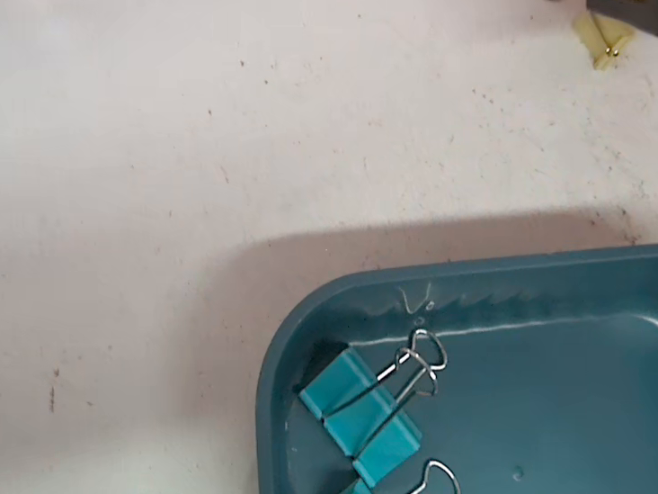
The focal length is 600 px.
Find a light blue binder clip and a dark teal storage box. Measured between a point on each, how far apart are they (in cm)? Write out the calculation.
Light blue binder clip: at (350, 398), depth ≈ 27.0 cm
Dark teal storage box: at (644, 401), depth ≈ 30.0 cm
Gap across the image ≈ 14.9 cm
Depth gap = 30.0 - 27.0 = 3.0 cm
Distance = sqrt(gap across the image^2 + depth gap^2) = sqrt(14.9^2 + 3.0^2) = 15.2 cm
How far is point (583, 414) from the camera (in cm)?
29.5
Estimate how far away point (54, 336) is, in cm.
28.7
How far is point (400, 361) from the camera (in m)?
0.29
